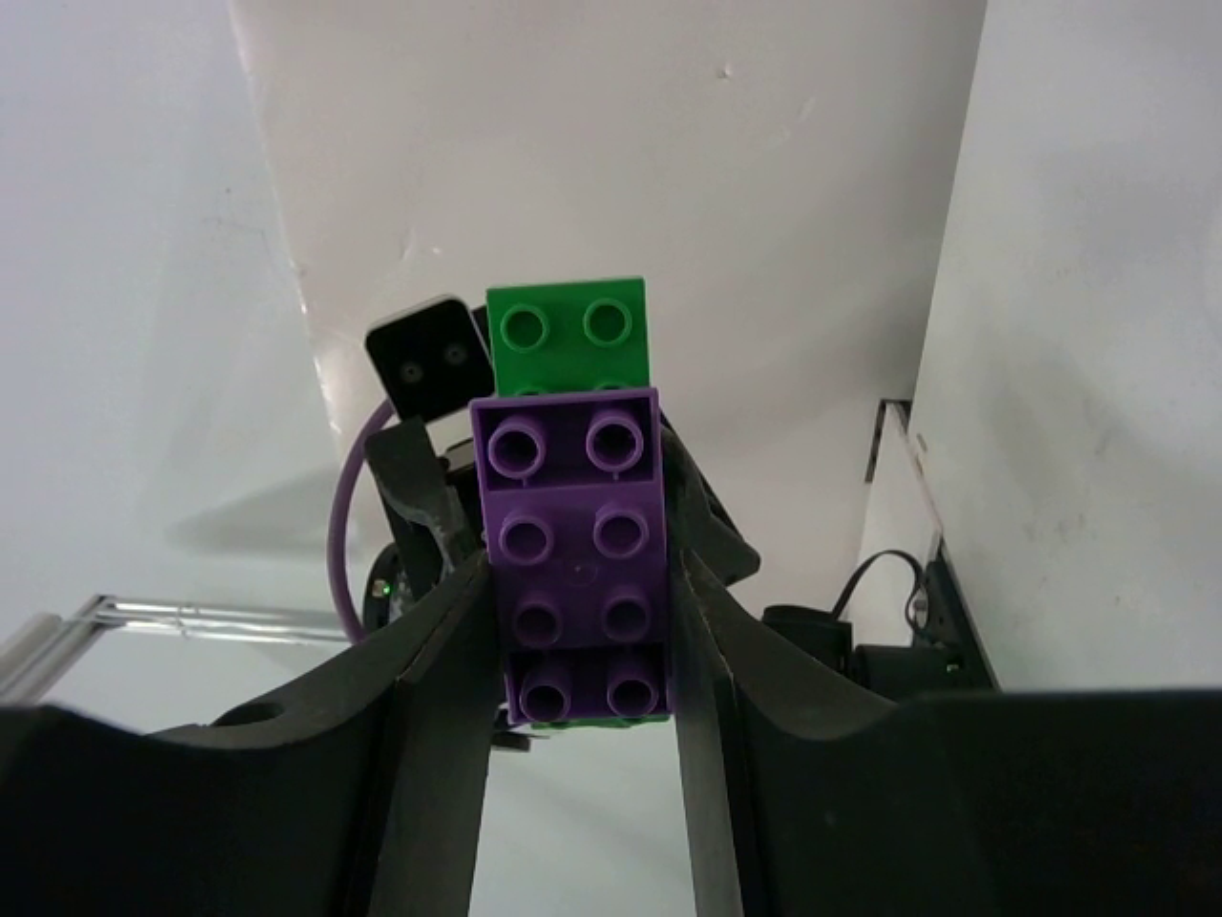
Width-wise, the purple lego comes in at 32 mm.
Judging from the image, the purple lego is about 61 mm long.
